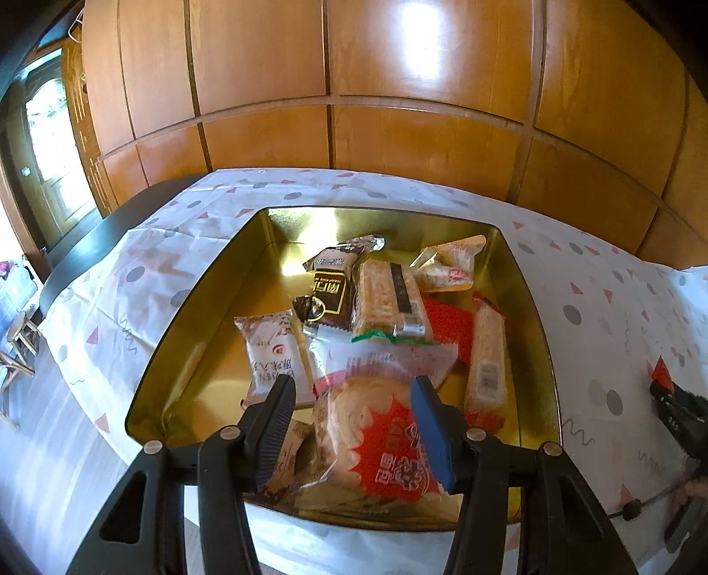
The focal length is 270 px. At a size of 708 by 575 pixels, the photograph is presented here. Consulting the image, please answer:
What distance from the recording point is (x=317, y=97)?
42.6 centimetres

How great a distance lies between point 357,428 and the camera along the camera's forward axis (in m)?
0.13

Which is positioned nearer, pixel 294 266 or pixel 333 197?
pixel 294 266

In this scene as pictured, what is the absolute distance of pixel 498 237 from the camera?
0.814ft

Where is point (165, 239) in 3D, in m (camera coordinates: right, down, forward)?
(-0.298, -0.108, 0.351)

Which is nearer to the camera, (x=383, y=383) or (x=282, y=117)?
(x=383, y=383)

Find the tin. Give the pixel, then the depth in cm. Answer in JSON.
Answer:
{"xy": [531, 319], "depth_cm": 17.8}

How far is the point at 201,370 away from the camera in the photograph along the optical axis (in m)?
0.21

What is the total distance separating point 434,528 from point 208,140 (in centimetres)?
84.2

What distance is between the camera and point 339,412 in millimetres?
138

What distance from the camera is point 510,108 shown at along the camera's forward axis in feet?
1.06

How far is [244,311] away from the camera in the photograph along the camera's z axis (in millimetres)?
254

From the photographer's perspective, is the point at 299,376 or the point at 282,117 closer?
the point at 299,376

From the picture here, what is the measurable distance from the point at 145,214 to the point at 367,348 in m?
0.61

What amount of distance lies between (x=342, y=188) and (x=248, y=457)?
1.424 feet

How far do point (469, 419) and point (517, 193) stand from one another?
19.16 inches

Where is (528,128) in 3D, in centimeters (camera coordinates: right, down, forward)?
(32.3, -32.8, 33.6)

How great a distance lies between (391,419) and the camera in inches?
5.12
